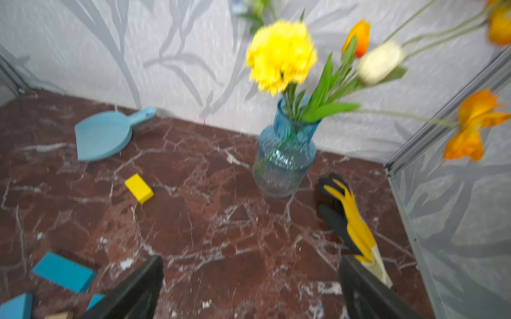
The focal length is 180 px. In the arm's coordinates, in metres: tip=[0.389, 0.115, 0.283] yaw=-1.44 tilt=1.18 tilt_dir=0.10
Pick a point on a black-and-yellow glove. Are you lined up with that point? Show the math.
Black-and-yellow glove: pixel (348, 218)
Spot straight below the gripper: (239, 305)
Gap right in the image ≈ 0.214 m
Gap up in the image ≈ 0.130 m
Image right, in the arm's axes = (cos(yaw), sin(yaw)) = (cos(-1.44), sin(-1.44)) = (0.130, -0.991)
Image up, in the arm's axes = (-sin(yaw), cos(yaw)) = (0.991, 0.130)
Move = gap right * image right + gap up * image up = 0.214 * (0.130, -0.991) + 0.130 * (0.991, 0.130) = (0.157, -0.195) m
New position = tip + move = (0.389, 0.115) + (0.157, -0.195) = (0.546, -0.080) m
Length of the move = sqrt(0.157^2 + (-0.195)^2) = 0.250 m
Lined up (within 0.02 m)? 0.250 >= 0.02, so no
